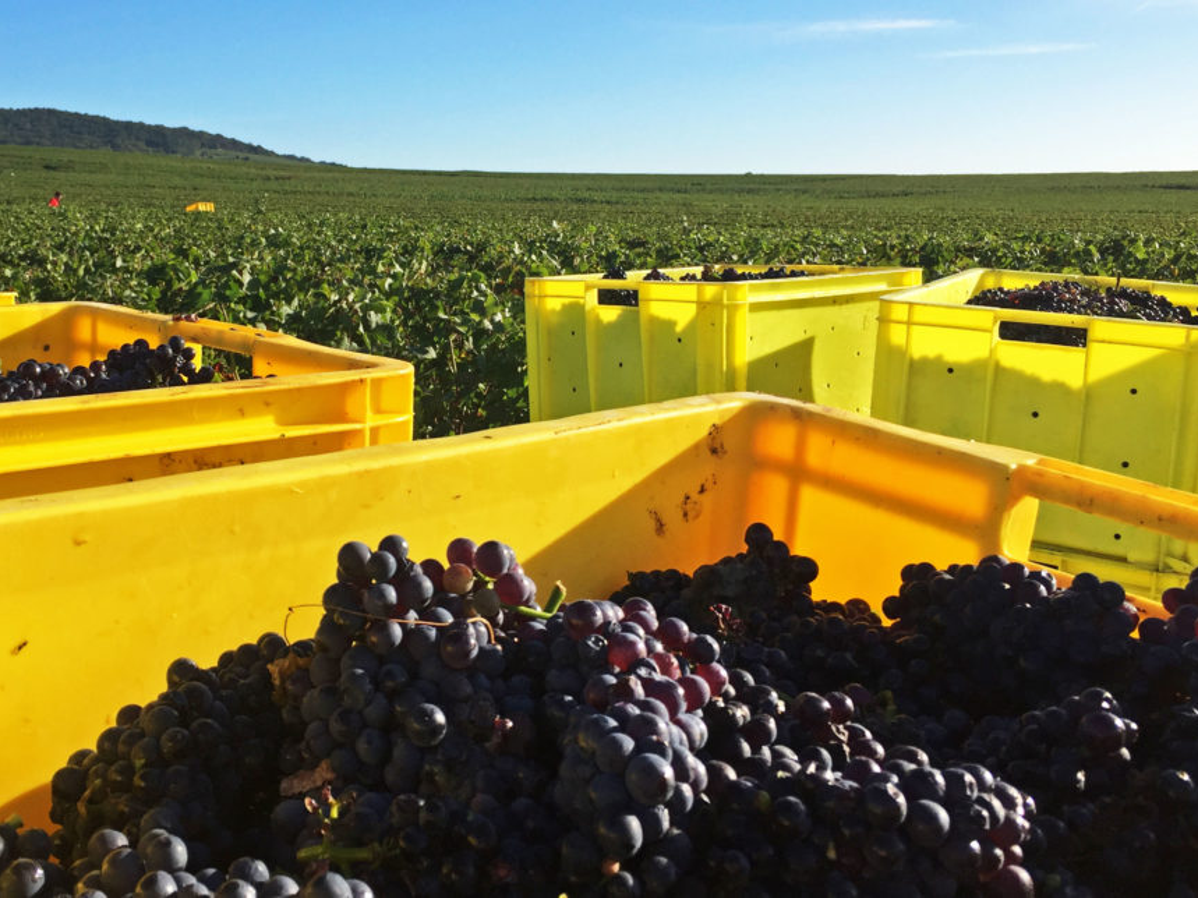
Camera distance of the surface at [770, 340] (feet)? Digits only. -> 6.6
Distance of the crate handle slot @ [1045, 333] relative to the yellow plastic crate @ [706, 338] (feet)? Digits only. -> 1.5
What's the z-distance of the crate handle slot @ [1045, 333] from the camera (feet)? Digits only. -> 5.8
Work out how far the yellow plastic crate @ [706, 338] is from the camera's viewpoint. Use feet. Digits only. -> 6.4
